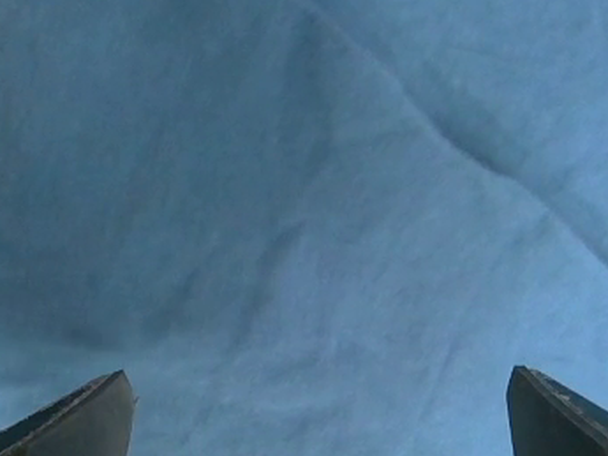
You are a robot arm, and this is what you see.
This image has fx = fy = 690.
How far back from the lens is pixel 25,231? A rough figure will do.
6 inches
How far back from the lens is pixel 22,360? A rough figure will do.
7 inches
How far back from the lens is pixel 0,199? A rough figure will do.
6 inches
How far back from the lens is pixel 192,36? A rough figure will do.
7 inches
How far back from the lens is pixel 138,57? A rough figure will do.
7 inches
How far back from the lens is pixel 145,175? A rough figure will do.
7 inches
